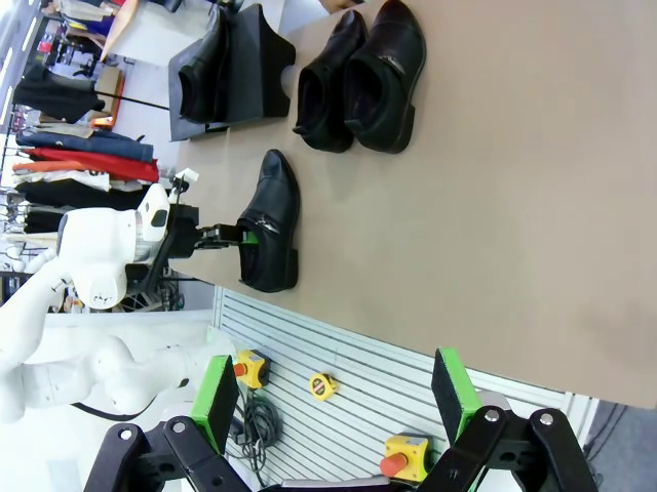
Where in the image can you see a stand?
Answer: x=258, y=62
